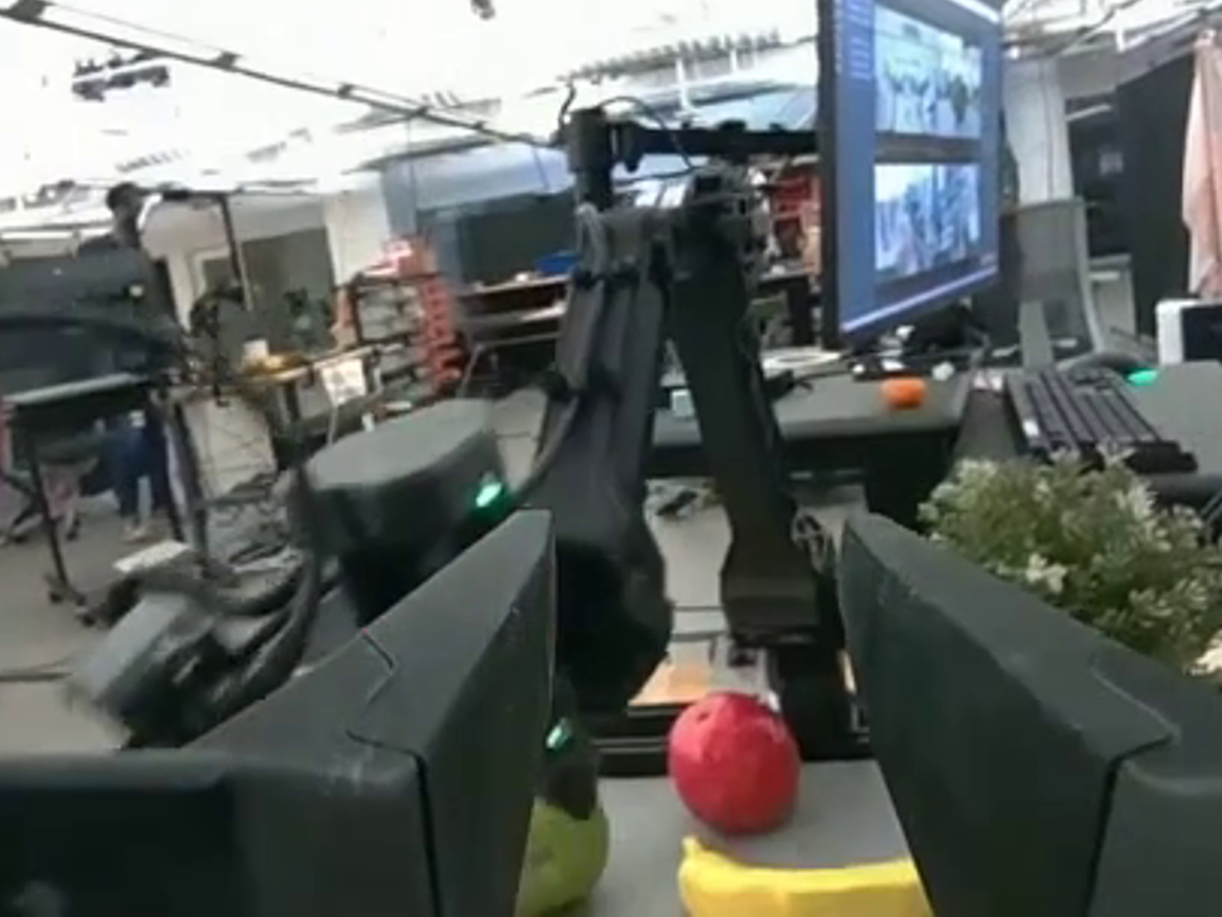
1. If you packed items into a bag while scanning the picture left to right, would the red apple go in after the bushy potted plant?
no
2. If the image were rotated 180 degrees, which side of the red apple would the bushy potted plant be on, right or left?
left
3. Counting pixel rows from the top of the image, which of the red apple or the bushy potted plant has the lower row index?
the bushy potted plant
